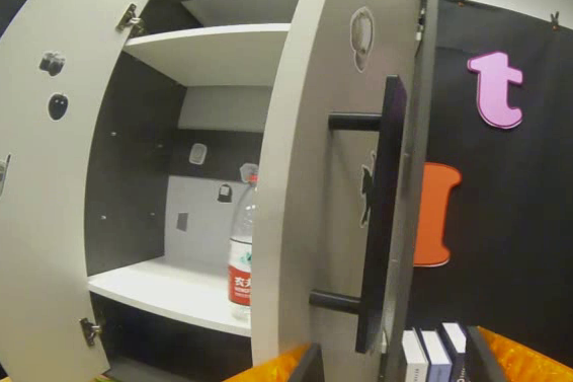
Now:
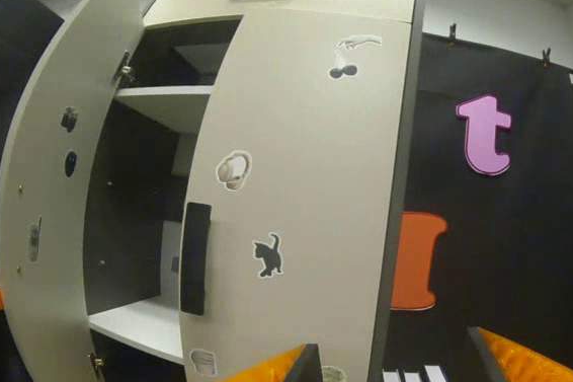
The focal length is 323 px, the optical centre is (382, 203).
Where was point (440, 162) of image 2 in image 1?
[453, 114]
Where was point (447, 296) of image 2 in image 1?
[461, 251]
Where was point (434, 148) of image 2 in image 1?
[447, 100]
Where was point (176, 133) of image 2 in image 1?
[183, 86]
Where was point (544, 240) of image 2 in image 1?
[558, 197]
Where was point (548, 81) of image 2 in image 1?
[557, 42]
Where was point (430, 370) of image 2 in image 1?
[449, 327]
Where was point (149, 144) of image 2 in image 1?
[155, 96]
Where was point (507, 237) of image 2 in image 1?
[522, 193]
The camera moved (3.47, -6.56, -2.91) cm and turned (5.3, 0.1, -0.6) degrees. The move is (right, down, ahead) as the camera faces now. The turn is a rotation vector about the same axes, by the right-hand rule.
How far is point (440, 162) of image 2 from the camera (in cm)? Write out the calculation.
In image 1: (453, 114)
Lens distortion: too large to triangulate
Depth ≈ 94.4 cm
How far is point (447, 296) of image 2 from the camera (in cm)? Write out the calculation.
In image 1: (461, 251)
Lens distortion: too large to triangulate
Depth ≈ 89.3 cm
